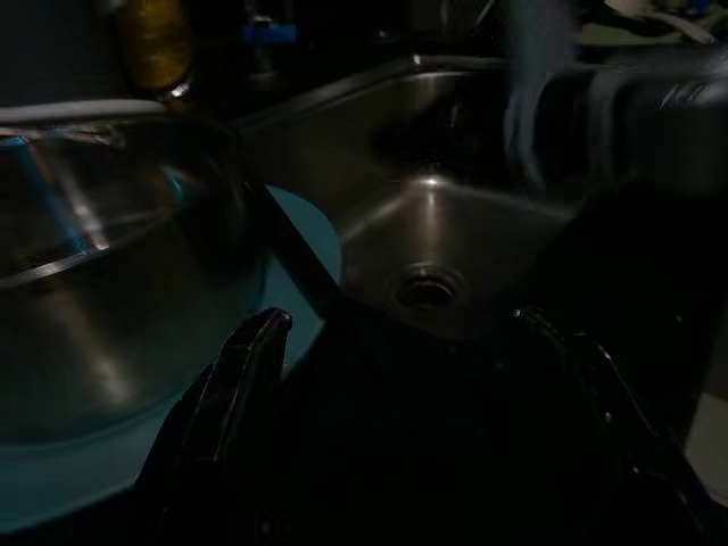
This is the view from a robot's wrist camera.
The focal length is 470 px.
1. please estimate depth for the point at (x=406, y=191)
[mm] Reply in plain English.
707 millimetres, roughly.
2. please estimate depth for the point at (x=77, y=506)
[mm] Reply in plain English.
122 millimetres, roughly.
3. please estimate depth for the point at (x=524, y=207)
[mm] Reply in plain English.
676 millimetres, roughly.
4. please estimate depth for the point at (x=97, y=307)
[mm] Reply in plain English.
139 millimetres, roughly.
